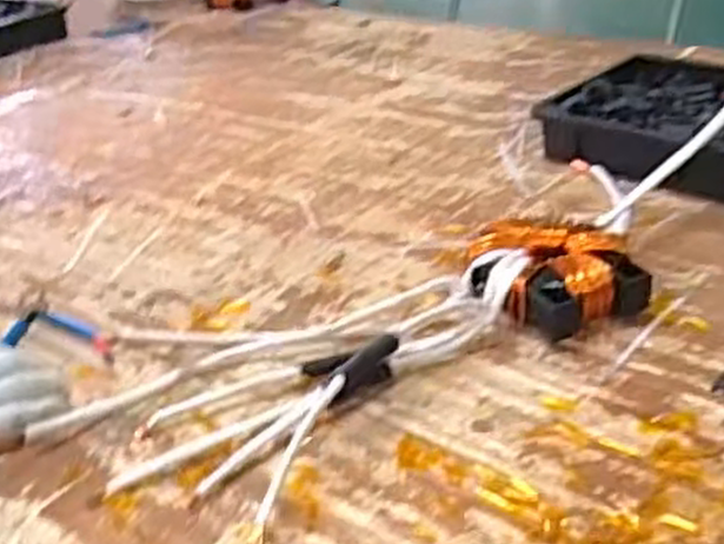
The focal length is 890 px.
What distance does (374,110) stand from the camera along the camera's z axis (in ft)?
3.99

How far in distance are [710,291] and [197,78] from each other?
901 mm

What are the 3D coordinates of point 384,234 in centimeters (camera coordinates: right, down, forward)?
(2.3, -3.7, 90.9)

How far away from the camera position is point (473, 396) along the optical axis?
677mm

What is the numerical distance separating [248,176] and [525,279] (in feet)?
1.49

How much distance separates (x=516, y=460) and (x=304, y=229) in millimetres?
402

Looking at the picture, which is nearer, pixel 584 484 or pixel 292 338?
pixel 584 484

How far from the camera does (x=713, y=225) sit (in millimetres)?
853

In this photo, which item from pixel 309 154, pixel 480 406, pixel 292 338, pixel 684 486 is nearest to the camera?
pixel 684 486

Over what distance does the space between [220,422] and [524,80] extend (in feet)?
2.52

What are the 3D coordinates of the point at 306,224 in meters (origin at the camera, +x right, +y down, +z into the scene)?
(-0.058, -0.049, 0.937)

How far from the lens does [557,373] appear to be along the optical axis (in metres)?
0.69

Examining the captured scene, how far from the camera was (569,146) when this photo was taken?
1.00 m

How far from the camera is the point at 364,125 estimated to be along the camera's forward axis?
3.856 feet

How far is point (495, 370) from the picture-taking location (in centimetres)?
70.0

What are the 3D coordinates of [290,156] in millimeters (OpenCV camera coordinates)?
(-89, -143, 1109)

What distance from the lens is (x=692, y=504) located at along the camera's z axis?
56.1 cm

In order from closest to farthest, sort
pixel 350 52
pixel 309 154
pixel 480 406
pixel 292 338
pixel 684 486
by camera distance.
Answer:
pixel 684 486, pixel 480 406, pixel 292 338, pixel 309 154, pixel 350 52

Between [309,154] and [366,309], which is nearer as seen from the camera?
[366,309]

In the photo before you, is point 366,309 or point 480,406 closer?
point 480,406

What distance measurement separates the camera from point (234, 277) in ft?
2.80

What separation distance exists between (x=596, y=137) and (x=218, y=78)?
25.72 inches

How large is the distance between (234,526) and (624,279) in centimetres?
36.2
